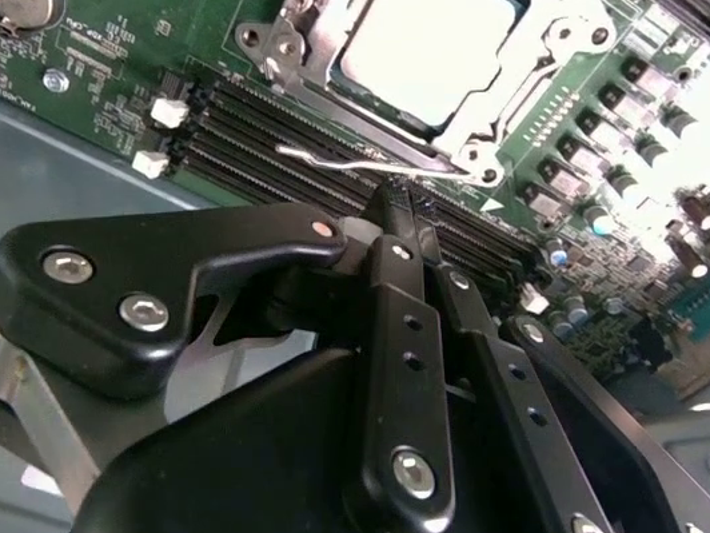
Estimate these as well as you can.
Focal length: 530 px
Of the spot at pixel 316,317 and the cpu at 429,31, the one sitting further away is the cpu at 429,31.
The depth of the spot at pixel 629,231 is 7.9 inches.
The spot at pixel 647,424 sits 7.7 inches from the camera.
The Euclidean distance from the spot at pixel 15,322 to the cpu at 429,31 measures 5.2 inches.
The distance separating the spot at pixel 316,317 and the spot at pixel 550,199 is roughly 4.5 inches.
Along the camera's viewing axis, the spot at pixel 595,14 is 6.1 inches out.
